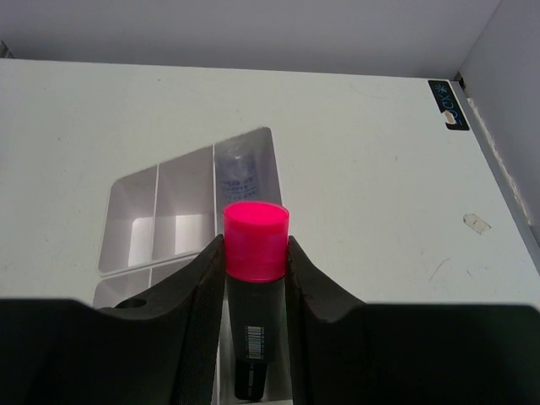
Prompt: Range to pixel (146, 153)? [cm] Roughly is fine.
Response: Roughly 41 centimetres from the viewpoint.

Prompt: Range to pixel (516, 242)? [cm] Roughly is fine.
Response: Roughly 38 centimetres from the viewpoint.

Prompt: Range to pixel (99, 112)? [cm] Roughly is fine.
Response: Roughly 45 centimetres from the viewpoint.

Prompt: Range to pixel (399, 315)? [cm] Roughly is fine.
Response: Roughly 3 centimetres from the viewpoint.

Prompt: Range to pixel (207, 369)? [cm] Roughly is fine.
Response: Roughly 9 centimetres from the viewpoint.

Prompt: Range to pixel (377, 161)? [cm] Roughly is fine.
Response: Roughly 43 centimetres from the viewpoint.

